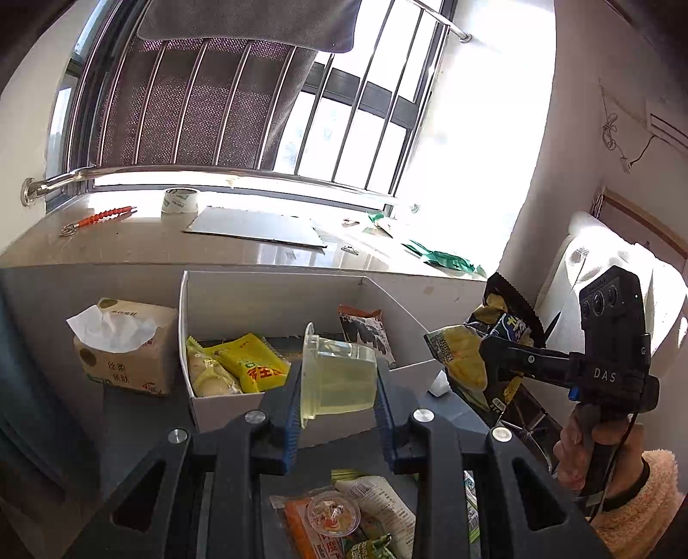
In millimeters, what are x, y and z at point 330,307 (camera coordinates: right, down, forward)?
(-15, 16, 437)

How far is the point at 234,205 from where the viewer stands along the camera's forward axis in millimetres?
656

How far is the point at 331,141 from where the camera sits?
73.2 centimetres

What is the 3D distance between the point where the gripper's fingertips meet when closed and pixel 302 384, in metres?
0.041

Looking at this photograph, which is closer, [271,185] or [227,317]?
[227,317]

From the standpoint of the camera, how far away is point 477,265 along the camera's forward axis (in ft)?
2.437

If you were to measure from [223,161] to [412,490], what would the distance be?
0.849 m

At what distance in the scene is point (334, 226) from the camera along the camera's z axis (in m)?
0.704

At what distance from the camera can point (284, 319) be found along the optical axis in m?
0.411

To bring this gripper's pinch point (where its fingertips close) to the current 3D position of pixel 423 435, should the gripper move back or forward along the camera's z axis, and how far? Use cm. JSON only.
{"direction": "back", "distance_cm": 5.8}

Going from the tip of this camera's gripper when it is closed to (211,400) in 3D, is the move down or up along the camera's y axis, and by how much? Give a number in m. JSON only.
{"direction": "down", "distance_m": 0.040}

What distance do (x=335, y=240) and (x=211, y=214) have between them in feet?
0.966

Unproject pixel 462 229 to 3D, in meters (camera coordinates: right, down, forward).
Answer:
(0.408, -0.227, 0.786)

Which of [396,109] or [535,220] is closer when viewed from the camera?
[535,220]

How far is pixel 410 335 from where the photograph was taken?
359mm

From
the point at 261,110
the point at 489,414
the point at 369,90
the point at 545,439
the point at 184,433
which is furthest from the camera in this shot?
the point at 545,439

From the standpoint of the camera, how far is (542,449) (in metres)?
0.868

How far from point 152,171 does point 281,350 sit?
63.2cm

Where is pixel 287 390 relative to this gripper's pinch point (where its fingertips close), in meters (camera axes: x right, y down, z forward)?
(-0.019, -0.001, -0.037)

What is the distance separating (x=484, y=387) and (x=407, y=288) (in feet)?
1.268

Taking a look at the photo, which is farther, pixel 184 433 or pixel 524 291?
pixel 524 291

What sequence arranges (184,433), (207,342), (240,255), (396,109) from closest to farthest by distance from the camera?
(184,433), (207,342), (240,255), (396,109)

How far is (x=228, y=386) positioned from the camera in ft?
0.757

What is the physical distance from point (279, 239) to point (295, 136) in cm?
43.6

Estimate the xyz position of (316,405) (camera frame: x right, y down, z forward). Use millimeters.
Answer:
(-8, 40, 93)

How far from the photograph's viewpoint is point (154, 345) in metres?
0.236

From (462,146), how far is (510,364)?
2.896ft
